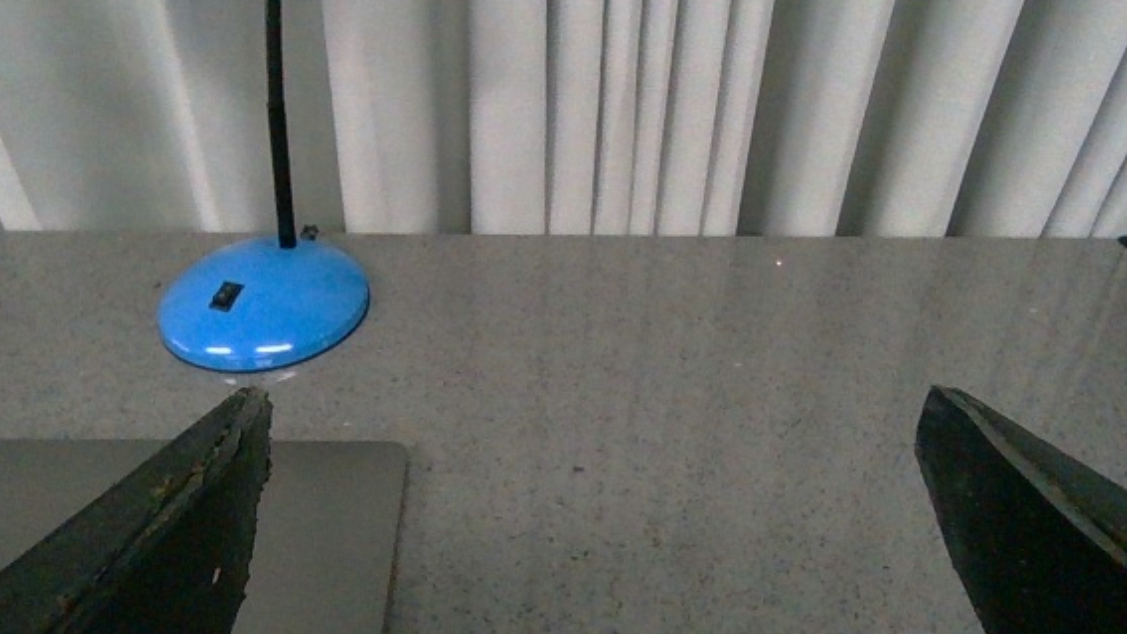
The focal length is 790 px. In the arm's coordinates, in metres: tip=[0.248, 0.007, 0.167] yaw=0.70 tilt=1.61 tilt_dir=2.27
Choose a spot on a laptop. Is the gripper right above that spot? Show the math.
Laptop: at (330, 545)
Spot straight below the gripper: below the picture
Offset right in the picture ~ -0.100 m
Offset up in the picture ~ 0.182 m
Picture right, in the arm's axes = (cos(yaw), sin(yaw)) = (cos(0.70), sin(0.70)) = (0.765, 0.644)
Picture up, in the arm's axes = (-sin(yaw), cos(yaw)) = (-0.644, 0.765)
Move = offset right * picture right + offset up * picture up = -0.100 * (0.765, 0.644) + 0.182 * (-0.644, 0.765) = (-0.194, 0.075) m
Target = tip + move = (0.248, 0.007) + (-0.194, 0.075) = (0.054, 0.082) m
Distance to move = sqrt((-0.194)**2 + 0.075**2) = 0.208 m
Lined up (within 0.02 m)? 0.208 >= 0.02, so no
